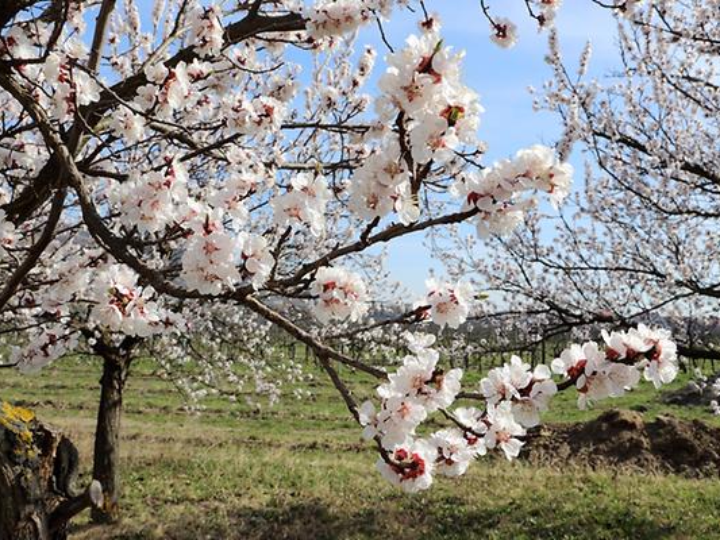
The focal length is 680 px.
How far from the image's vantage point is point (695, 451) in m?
15.7

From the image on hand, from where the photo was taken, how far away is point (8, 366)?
396 cm

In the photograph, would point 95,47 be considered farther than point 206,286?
Yes

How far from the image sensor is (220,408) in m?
29.9

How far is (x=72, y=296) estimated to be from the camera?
4125mm

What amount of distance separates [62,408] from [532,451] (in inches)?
738

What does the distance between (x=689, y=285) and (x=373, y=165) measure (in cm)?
701

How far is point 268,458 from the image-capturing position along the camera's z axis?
1563 centimetres

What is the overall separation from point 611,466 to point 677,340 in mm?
7311

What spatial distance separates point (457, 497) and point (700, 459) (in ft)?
24.6

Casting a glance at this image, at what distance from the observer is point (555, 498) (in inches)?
420

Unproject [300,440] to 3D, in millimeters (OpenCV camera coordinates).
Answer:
(-1845, 5303, 21047)

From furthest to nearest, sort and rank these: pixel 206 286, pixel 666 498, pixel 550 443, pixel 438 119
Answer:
pixel 550 443
pixel 666 498
pixel 206 286
pixel 438 119

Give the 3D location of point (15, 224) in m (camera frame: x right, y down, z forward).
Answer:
(-2.00, -0.26, 3.93)

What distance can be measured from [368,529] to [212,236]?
835 cm

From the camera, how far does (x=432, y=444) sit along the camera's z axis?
8.29 feet

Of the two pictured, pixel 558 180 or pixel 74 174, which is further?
pixel 74 174

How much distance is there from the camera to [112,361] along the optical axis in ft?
37.1

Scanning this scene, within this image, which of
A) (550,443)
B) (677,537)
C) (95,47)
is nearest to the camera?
(95,47)

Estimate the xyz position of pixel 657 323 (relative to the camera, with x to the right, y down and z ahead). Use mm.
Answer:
(3937, 707, 9028)

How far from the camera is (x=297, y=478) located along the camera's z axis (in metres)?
13.2

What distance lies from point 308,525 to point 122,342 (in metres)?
4.28
